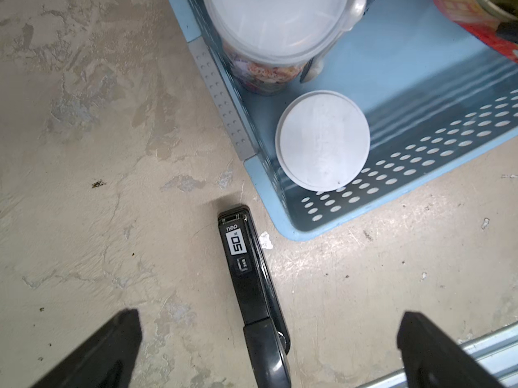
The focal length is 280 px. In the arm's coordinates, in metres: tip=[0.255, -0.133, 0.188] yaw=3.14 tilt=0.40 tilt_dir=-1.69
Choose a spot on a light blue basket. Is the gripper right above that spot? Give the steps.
Light blue basket: at (445, 98)
Going straight down, the gripper lands at: (265, 212)
Offset right in the picture ≈ 0.173 m
Offset up in the picture ≈ 0.101 m
Picture right, in the arm's axes = (cos(yaw), sin(yaw)) = (cos(3.14), sin(3.14)) = (-1.000, 0.002)
Picture up, in the arm's axes = (-sin(yaw), cos(yaw)) = (-0.002, -1.000)
Move = offset right · picture right + offset up · picture up = 0.173 · (-1.000, 0.002) + 0.101 · (-0.002, -1.000) = (-0.173, -0.101) m
Goal = tip + move = (0.255, -0.133) + (-0.173, -0.101) = (0.082, -0.234) m
Distance to move = √((-0.173)² + (-0.101)²) = 0.200 m
Lined up (within 0.02 m)? 0.200 ≥ 0.02, so no
